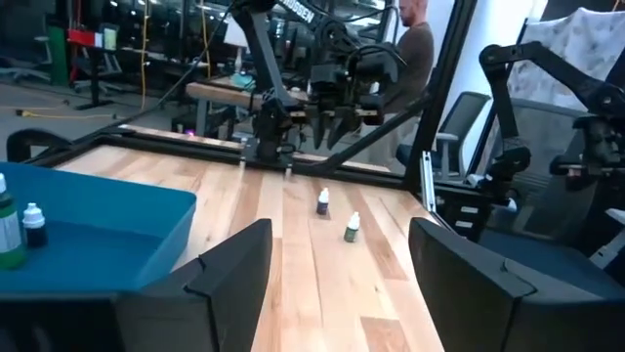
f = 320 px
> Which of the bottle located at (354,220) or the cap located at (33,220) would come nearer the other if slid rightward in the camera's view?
the cap
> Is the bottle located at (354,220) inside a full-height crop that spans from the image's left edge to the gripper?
no
